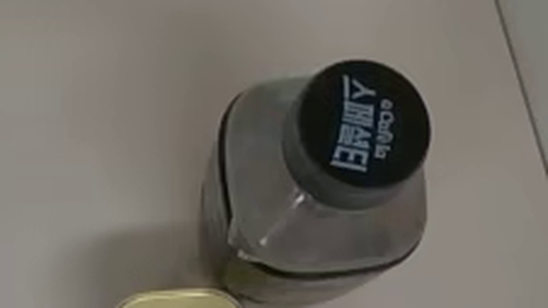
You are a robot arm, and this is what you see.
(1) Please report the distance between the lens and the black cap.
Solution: About 26.4 cm
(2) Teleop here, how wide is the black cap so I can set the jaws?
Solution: About 3.8 cm
